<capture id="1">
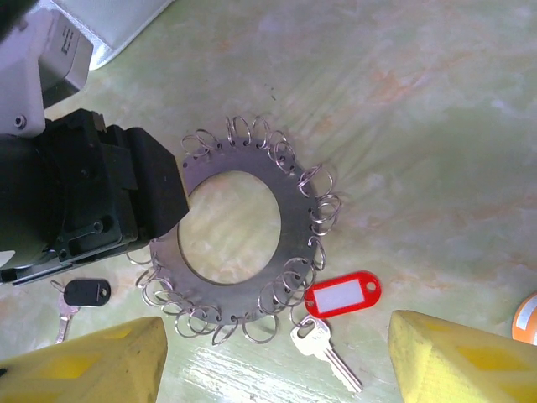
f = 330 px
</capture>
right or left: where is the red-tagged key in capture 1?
Right
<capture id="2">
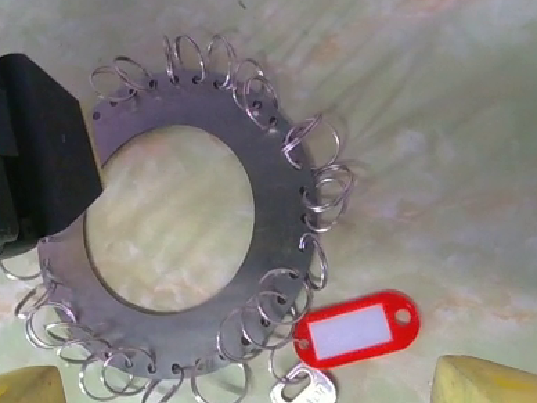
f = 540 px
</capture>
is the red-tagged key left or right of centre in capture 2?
Right
